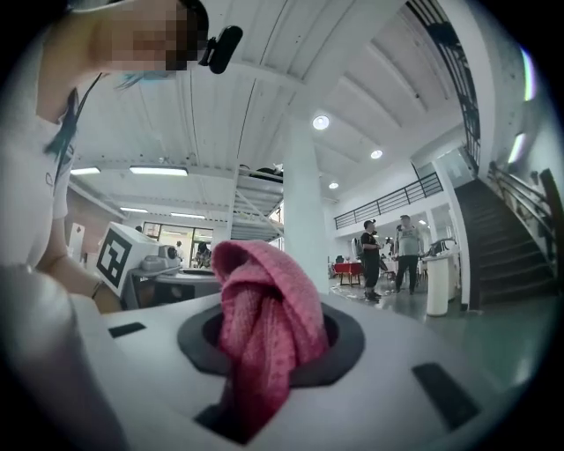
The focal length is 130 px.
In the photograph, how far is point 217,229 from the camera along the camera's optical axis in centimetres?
557.9

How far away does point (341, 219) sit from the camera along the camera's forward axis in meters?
7.614

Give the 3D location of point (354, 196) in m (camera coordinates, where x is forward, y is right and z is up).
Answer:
(6.874, 4.360, 1.615)

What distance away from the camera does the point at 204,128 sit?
1.516 meters

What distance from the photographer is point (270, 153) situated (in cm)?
211.3

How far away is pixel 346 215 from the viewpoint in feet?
23.845

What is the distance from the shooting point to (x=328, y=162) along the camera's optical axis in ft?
20.828

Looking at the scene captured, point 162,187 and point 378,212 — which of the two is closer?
point 162,187

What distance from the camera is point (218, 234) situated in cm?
554.2

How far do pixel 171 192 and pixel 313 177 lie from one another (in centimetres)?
426.5

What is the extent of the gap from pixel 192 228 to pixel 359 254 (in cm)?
643.3

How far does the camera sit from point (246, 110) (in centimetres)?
134.2

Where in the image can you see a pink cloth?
(265, 300)

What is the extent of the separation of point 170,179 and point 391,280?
7172 mm

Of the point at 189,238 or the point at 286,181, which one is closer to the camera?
the point at 286,181

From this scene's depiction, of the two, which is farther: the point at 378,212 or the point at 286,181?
the point at 378,212

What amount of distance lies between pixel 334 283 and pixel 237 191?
4.519 meters

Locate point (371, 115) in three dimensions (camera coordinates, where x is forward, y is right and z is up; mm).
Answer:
(3727, 3702, 4343)
